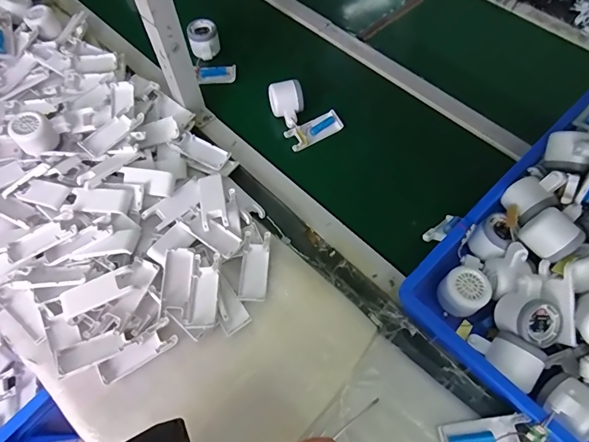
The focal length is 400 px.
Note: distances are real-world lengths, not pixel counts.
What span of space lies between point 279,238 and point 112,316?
258 millimetres

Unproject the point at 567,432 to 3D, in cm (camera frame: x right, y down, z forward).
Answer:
(30.7, 23.8, 45.0)

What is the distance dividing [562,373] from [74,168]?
2.342 feet

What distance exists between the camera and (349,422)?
1.621 ft

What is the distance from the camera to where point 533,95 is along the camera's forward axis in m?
0.80

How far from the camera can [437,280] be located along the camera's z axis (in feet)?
1.81

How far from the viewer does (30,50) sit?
0.79 m

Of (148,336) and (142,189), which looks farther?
(142,189)

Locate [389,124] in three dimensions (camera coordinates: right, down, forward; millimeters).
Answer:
(197, -199, 827)

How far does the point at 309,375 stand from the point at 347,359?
0.177ft

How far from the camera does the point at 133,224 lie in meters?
0.60

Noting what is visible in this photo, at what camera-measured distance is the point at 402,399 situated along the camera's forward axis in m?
0.50

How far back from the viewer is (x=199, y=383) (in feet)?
1.70

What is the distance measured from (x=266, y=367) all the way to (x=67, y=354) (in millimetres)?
258

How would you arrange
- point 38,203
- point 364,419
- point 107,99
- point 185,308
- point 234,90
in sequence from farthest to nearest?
point 234,90 → point 107,99 → point 38,203 → point 185,308 → point 364,419

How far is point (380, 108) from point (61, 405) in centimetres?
73.2

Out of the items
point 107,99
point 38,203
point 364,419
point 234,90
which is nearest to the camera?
point 364,419

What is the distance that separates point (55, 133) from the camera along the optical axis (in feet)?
2.07

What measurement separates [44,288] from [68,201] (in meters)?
0.13

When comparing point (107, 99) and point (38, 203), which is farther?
point (107, 99)

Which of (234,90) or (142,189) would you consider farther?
(234,90)

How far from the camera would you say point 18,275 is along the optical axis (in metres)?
0.55

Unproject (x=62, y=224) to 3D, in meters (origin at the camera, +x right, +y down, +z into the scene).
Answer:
(-0.332, 0.006, 0.574)
